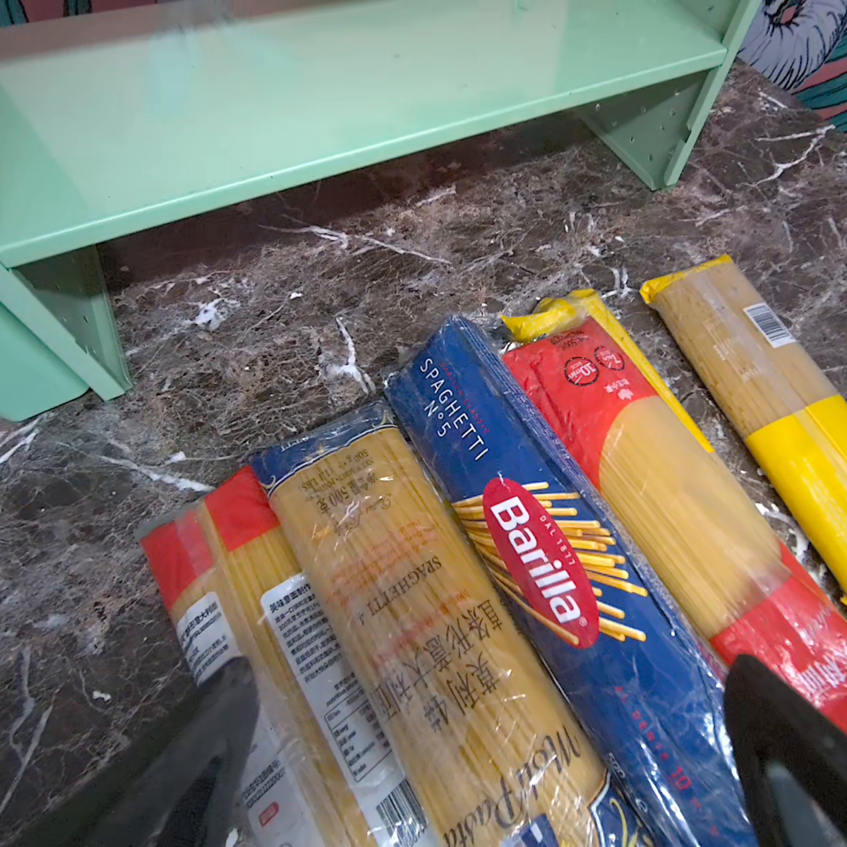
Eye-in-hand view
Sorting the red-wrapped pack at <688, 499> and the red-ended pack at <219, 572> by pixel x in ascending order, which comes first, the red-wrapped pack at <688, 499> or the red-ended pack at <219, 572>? the red-ended pack
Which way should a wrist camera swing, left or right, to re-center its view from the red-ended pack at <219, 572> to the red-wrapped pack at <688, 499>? right
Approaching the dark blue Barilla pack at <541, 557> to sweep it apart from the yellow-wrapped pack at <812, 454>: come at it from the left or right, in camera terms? right
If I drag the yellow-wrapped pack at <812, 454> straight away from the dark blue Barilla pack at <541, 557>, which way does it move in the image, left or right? right
